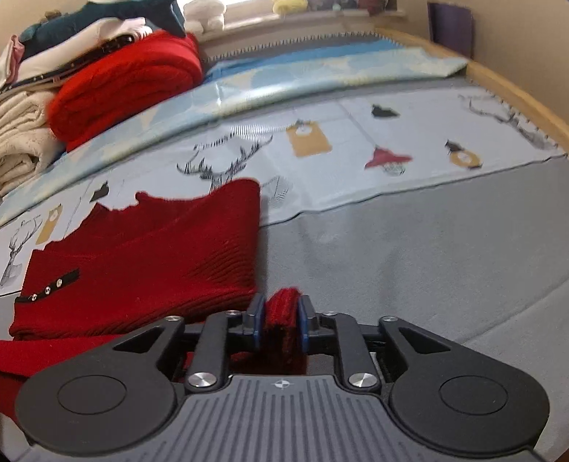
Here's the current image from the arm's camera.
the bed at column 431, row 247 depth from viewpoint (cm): 27
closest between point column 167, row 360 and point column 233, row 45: point column 167, row 360
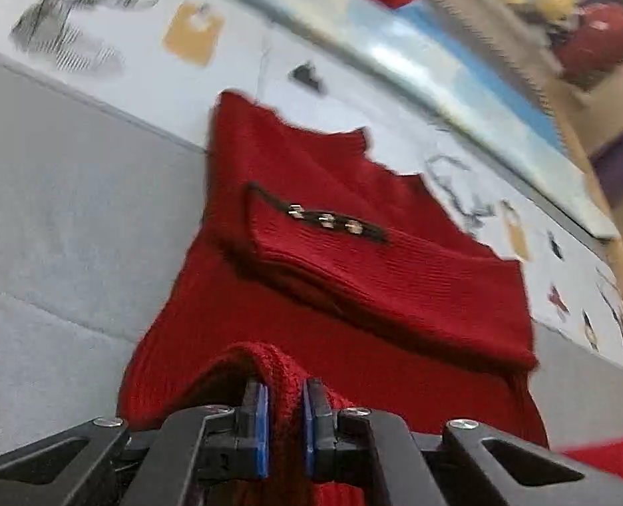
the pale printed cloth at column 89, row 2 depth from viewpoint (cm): 47
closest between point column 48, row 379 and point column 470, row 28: point column 48, row 379
